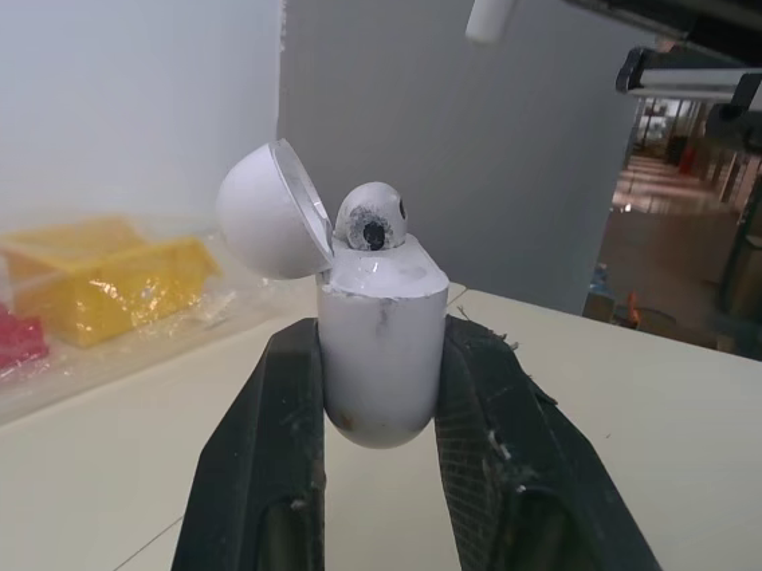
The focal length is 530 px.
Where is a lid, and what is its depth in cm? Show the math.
Location: (271, 215)
Edge pixels: (243, 160), (301, 276)
Apparent span = √((301 - 243)² + (276 - 160)²) = 130 px
Physical span ≈ 1.9 cm
Depth = focal length · physical span / apparent span = 530 · 1.9 / 130 = 7.7 cm
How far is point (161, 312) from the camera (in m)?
0.451
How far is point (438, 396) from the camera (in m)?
0.085
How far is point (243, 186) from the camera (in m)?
0.074
